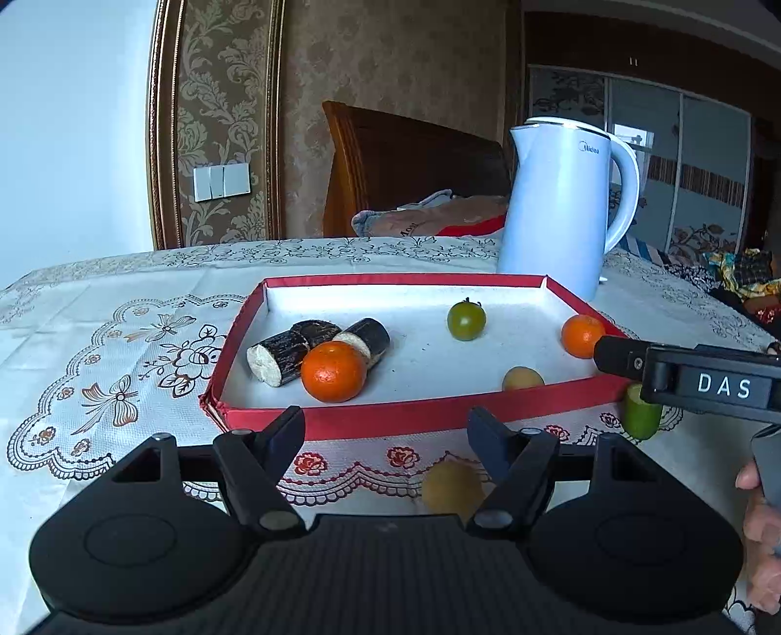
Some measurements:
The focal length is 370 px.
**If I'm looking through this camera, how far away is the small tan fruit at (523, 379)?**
0.233 metres

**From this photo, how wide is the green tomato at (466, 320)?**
0.036 metres

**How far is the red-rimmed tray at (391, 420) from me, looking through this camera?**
0.204 metres

